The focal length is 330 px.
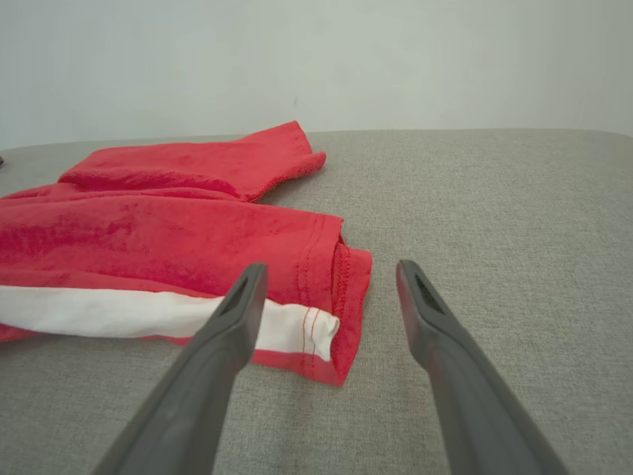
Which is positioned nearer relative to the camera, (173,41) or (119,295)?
(119,295)

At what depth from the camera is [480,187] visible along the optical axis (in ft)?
0.89

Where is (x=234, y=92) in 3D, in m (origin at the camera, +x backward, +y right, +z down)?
(-0.634, -0.151, -0.271)

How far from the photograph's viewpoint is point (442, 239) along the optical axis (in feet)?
0.73

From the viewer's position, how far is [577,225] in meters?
0.22

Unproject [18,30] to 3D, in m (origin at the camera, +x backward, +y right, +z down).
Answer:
(-0.643, -0.563, -0.392)

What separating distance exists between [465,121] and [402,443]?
0.59 metres

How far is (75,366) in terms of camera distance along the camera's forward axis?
0.18 m

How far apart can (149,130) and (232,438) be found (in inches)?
28.21

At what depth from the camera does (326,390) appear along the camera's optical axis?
15.3 cm

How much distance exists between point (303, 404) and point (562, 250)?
0.20 m

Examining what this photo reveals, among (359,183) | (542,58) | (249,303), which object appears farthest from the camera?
(542,58)

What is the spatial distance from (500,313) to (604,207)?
15.7cm

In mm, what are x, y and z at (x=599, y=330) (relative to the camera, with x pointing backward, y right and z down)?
(-154, 153, 50)

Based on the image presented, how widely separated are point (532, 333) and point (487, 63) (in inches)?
20.82

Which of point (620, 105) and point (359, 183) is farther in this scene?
point (620, 105)

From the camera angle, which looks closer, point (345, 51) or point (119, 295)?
point (119, 295)

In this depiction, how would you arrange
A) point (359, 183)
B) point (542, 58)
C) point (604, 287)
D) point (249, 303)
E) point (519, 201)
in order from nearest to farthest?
point (249, 303)
point (604, 287)
point (519, 201)
point (359, 183)
point (542, 58)

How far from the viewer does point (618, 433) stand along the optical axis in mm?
117

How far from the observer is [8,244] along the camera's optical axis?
8.18 inches

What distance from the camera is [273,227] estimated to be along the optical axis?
20.0cm

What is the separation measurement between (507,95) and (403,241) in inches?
19.15

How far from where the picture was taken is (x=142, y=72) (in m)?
0.65
